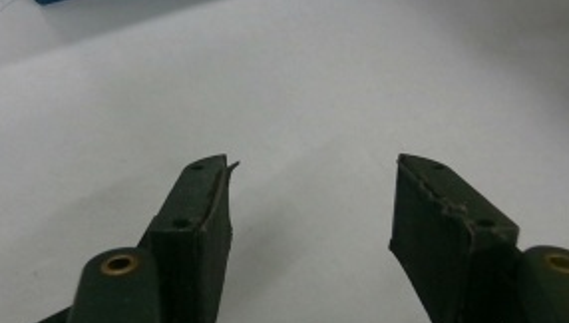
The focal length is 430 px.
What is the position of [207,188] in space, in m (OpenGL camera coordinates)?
(-0.015, -0.005, -0.086)

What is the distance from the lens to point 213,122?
154 mm

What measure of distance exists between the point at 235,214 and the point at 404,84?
0.319 ft

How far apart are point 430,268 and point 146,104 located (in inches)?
4.33

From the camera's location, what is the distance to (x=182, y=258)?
71 millimetres

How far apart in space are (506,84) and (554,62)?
4.1 cm

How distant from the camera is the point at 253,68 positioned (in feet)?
0.561

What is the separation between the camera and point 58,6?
0.163 m

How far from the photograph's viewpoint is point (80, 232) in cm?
12.4

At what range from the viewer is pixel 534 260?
0.219 ft

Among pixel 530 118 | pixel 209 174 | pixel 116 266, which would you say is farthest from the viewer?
pixel 530 118

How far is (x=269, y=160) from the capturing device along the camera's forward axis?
0.499ft

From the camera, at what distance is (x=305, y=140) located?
160 millimetres

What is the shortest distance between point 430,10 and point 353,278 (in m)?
0.148

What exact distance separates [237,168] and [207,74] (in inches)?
1.62

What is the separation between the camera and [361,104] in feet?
0.576

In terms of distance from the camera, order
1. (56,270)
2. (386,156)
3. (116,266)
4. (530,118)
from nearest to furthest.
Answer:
(116,266) → (56,270) → (386,156) → (530,118)

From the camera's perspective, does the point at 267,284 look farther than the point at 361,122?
No

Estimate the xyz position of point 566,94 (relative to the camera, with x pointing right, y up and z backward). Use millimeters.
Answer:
(138, 33, -211)

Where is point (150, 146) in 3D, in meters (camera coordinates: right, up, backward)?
(-0.045, 0.005, -0.143)

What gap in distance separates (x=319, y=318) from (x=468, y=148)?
0.316 ft

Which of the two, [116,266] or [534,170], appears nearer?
[116,266]

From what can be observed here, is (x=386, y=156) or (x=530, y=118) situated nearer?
(x=386, y=156)
